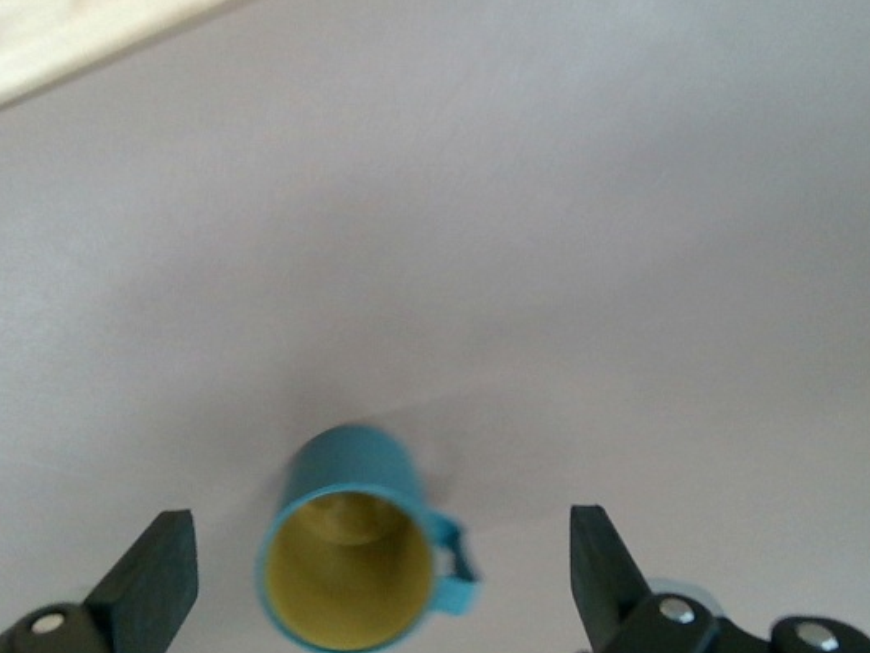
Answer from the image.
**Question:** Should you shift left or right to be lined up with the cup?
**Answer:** Left.

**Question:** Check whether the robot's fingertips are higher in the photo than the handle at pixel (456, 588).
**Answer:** Yes.

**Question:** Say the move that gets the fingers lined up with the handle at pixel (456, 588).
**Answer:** 2.6 centimeters to the right, 9.1 centimeters down.

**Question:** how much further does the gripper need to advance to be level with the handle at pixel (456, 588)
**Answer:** 11.4 centimeters.

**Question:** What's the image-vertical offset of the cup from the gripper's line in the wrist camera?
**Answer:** 11.1 centimeters down.

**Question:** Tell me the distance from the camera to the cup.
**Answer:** 34.6 centimeters.

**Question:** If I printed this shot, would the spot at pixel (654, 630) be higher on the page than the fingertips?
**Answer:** No.

